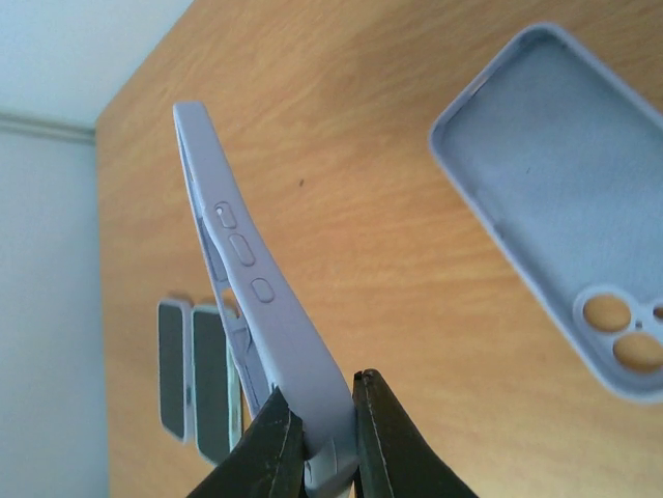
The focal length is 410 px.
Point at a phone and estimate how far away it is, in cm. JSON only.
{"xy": [173, 311], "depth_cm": 44.8}
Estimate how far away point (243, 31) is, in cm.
36.5
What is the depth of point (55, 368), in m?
0.692
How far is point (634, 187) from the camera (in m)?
0.158
